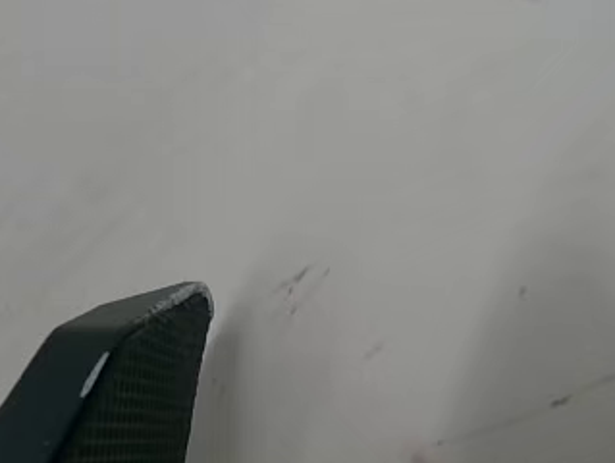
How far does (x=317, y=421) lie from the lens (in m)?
0.101

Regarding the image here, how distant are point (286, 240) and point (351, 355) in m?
0.021

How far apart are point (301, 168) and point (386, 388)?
39 millimetres

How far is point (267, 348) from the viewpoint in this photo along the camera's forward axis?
0.348 feet

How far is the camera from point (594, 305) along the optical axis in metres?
0.106

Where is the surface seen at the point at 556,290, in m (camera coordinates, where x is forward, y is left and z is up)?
(0.108, -0.036, -0.009)

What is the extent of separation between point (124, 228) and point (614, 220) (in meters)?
0.076

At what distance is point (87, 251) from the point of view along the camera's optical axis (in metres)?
0.118

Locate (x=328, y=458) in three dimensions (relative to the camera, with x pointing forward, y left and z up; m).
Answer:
(0.099, -0.003, -0.030)

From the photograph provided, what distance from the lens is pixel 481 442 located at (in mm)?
97

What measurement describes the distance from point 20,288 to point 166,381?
0.133 feet

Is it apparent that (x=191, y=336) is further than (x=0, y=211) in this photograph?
No

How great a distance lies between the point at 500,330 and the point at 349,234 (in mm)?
27

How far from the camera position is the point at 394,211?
0.117 metres

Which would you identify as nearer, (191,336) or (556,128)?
(191,336)

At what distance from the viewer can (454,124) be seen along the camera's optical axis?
0.126m

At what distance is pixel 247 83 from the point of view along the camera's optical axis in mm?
132

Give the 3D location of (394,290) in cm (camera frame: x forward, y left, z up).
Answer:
(10.9, -1.3, -0.9)

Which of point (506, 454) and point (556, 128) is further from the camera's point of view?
point (556, 128)

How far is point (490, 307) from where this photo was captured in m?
0.107
